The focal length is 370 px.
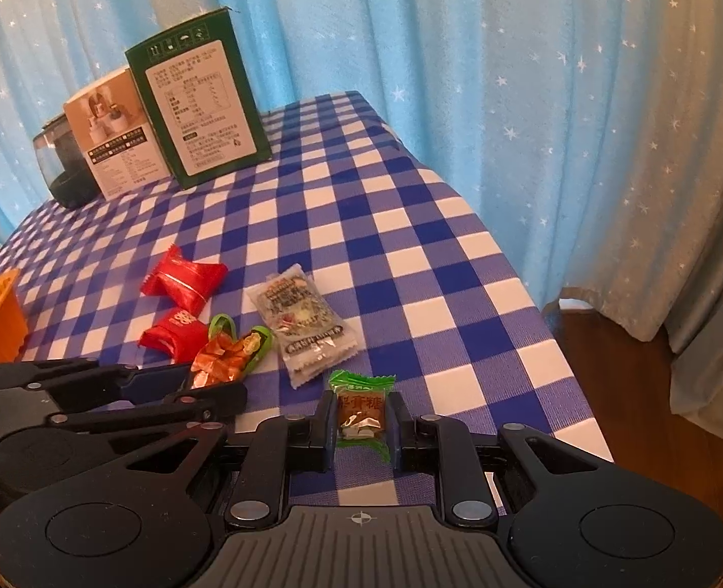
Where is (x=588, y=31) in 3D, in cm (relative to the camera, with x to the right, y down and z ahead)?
(42.1, -49.4, 48.5)

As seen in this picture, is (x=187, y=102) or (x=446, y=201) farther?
(x=187, y=102)

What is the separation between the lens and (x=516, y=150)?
690mm

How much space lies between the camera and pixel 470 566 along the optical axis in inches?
1.66

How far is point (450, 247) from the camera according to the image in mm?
277

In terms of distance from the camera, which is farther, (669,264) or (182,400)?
(669,264)

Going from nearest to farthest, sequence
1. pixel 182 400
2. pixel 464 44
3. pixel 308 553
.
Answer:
1. pixel 308 553
2. pixel 182 400
3. pixel 464 44

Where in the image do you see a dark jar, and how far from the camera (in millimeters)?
(60,162), 483 millimeters

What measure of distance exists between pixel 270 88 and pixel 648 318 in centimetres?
118.0

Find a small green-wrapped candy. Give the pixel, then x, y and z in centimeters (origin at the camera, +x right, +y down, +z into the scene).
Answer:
(362, 408), at (0.0, 4.1, 13.1)

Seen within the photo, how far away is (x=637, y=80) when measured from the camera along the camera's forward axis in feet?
1.799

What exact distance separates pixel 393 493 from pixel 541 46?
0.717 m

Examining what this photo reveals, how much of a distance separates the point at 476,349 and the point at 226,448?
0.538 ft

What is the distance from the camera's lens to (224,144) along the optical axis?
0.410 metres

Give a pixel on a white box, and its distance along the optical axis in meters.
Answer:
[113, 132], 0.427 meters

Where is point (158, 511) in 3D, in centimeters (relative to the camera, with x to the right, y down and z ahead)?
(-3.5, 3.7, 5.0)

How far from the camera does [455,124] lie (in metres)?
0.687

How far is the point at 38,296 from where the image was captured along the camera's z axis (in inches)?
13.69

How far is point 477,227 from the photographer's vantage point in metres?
0.291

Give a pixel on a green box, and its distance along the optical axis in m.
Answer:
(200, 111), 0.375 m

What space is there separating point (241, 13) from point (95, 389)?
715 millimetres
